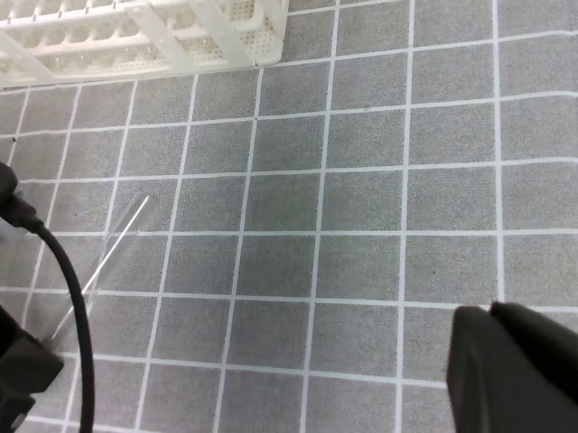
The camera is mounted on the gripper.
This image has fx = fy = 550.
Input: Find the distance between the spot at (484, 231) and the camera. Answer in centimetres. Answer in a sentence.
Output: The camera sees the spot at (484, 231) at a depth of 28.7 cm.
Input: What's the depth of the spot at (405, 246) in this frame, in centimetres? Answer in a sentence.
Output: Along the camera's viewing axis, the spot at (405, 246) is 29.8 cm out.
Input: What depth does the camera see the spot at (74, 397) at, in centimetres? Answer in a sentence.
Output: The z-distance from the camera to the spot at (74, 397) is 33.2 cm.
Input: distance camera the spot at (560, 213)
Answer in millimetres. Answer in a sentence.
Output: Along the camera's viewing axis, the spot at (560, 213) is 278 mm out.
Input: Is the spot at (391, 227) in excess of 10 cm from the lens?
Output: Yes.
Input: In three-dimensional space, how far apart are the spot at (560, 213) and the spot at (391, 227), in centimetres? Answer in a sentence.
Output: The Euclidean distance from the spot at (560, 213) to the spot at (391, 227) measures 8.3 cm.
